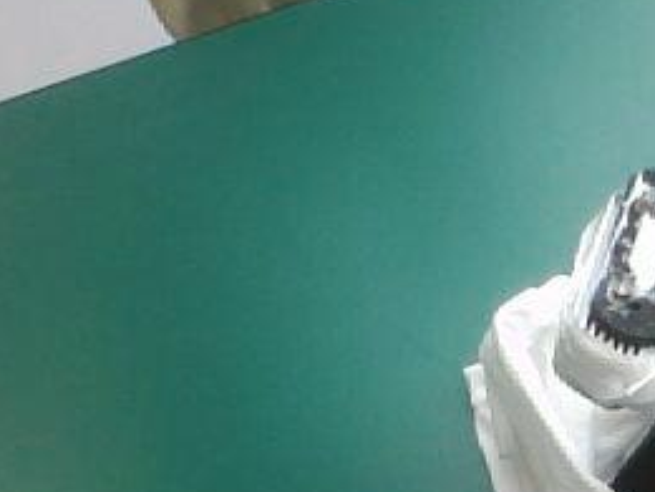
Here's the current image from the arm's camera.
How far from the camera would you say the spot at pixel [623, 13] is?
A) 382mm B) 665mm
B) 665mm
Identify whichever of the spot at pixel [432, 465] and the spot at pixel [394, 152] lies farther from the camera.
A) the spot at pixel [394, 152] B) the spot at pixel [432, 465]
A) the spot at pixel [394, 152]
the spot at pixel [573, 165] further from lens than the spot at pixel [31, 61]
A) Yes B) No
B) No
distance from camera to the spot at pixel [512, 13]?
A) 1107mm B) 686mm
B) 686mm
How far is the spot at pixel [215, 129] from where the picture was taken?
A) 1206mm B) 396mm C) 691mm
C) 691mm
